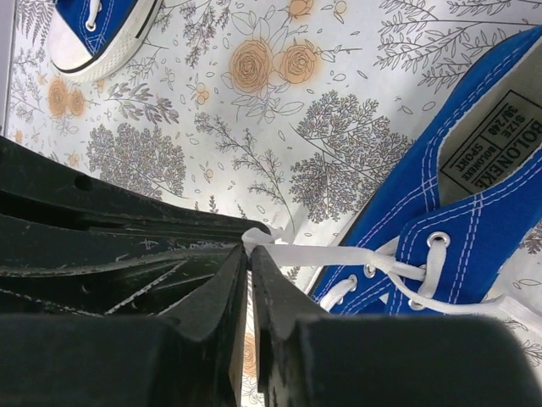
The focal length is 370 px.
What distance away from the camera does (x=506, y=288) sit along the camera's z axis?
0.211m

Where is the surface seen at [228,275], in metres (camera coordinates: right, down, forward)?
(-0.013, 0.021, 0.105)

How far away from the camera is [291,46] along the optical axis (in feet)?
0.856

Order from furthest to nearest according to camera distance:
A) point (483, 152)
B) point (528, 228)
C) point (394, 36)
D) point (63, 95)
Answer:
point (63, 95)
point (394, 36)
point (483, 152)
point (528, 228)

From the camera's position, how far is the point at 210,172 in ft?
1.028

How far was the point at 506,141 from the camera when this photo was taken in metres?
0.187

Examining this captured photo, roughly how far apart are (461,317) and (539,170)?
0.472 ft

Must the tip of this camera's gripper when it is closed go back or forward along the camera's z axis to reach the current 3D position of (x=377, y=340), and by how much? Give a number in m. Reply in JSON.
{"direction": "back", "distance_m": 0.116}

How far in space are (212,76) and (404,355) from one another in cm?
29.8

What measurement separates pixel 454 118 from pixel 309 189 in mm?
122

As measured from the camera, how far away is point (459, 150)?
0.200 meters

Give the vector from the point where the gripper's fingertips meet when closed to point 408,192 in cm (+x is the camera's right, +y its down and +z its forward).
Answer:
(7.3, -2.5, 2.6)

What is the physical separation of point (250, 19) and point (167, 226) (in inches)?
7.75

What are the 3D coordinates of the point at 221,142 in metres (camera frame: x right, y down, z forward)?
(-0.042, -0.051, 0.304)

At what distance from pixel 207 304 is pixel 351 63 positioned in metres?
0.205

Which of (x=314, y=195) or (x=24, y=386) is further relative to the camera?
(x=314, y=195)

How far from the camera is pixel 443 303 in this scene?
16.6 cm

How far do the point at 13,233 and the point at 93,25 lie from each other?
271 mm

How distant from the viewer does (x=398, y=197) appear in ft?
0.593

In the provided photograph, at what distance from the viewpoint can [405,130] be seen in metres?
0.229

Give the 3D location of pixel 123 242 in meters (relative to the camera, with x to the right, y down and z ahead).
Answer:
(-0.057, 0.015, 0.138)

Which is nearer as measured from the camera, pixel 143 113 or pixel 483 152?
pixel 483 152

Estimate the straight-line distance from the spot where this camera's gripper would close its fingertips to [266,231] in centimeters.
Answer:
1.7

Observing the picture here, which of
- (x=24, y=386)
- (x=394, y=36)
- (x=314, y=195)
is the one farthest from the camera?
(x=314, y=195)

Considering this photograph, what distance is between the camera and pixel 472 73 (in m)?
0.165

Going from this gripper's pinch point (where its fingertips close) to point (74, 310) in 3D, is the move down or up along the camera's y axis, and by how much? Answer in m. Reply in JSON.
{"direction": "down", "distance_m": 0.024}

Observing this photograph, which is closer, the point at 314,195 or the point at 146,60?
the point at 314,195
